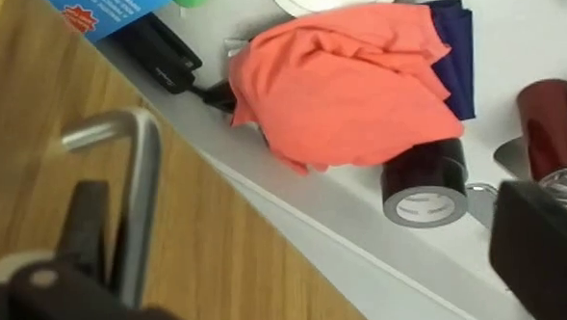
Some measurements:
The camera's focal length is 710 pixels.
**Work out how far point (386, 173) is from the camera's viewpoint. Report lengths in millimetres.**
About 1050 millimetres.

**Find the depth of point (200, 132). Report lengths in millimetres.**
About 954 millimetres.

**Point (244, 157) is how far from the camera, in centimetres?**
About 100.4 centimetres.

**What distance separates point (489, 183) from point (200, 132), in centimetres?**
About 46.9 centimetres.

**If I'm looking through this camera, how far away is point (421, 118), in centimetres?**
About 95.1 centimetres.

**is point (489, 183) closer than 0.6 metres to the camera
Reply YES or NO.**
NO.

